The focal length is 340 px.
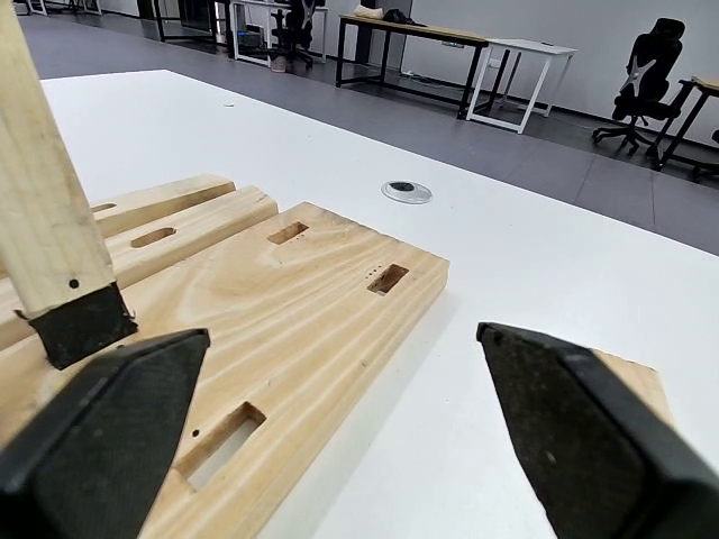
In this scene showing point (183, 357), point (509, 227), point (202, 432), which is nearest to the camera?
point (183, 357)

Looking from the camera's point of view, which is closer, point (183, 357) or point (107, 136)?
point (183, 357)

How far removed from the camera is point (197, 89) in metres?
0.578

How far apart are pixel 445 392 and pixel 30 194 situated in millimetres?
189

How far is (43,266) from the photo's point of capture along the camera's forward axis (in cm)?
12.1

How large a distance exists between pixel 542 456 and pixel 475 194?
347mm

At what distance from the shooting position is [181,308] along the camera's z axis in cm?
17.3

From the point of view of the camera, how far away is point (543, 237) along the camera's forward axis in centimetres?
31.9

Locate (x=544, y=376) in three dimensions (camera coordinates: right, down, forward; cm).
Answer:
(3.8, 1.7, 7.0)

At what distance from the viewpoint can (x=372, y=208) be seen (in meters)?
0.337

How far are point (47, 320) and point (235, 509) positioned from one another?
10.0cm

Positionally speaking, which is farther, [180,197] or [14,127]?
[180,197]

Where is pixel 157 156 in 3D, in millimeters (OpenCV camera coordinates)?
(-224, -155, 384)

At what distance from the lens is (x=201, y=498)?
4.37 inches

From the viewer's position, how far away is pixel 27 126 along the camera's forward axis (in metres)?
0.106

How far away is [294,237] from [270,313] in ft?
0.246

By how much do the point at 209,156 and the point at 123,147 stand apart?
0.337 ft

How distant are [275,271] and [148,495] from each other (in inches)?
5.65

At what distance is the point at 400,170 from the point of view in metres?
0.407

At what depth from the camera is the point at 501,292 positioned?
0.820 feet

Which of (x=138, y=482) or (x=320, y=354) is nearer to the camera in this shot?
(x=138, y=482)

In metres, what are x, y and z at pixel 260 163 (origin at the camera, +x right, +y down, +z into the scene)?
(-0.110, -0.149, 0.388)

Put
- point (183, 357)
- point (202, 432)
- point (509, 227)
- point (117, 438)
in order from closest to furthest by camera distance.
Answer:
point (117, 438) < point (183, 357) < point (202, 432) < point (509, 227)
